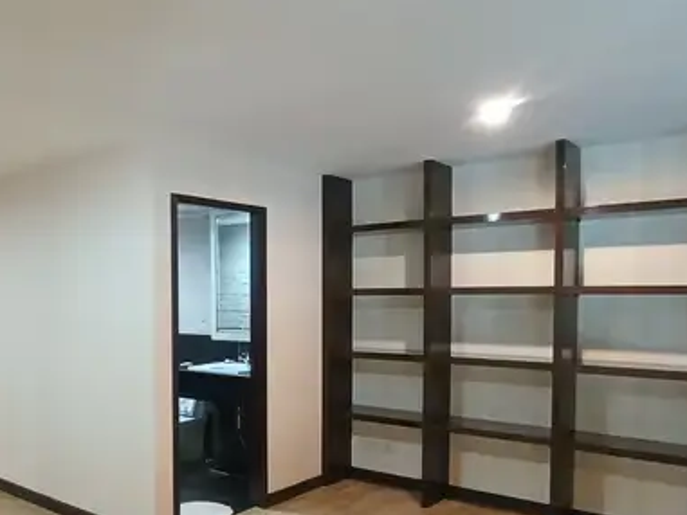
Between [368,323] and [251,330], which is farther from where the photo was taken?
[368,323]

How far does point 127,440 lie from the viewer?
4016mm

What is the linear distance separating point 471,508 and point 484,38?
3422mm

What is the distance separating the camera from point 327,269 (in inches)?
215

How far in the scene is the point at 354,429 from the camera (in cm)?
563

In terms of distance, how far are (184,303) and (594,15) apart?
5.04m

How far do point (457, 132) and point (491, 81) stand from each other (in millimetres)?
975

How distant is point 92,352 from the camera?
422cm

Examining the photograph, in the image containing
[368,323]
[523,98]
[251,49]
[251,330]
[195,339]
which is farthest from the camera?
[195,339]

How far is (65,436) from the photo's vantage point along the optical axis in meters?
4.40

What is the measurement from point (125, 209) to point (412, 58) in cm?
196

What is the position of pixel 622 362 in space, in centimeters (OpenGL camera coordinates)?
(167, -68, -477)

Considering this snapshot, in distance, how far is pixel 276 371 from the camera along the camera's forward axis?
4.90 metres

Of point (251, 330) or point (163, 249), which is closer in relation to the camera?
point (163, 249)

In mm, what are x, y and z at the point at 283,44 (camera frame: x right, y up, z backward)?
(-234, 764, -2655)

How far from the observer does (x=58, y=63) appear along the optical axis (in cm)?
266

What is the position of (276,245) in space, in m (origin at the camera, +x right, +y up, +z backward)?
(-0.49, 0.08, -4.99)

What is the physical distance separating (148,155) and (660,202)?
2908mm

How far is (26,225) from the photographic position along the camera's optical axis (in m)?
4.74

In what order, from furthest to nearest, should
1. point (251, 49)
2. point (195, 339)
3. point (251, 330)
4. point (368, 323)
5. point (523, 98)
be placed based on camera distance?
point (195, 339) > point (368, 323) > point (251, 330) > point (523, 98) > point (251, 49)

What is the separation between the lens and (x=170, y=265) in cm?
407

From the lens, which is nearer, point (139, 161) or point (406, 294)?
point (139, 161)

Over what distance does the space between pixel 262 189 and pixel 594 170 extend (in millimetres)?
2070
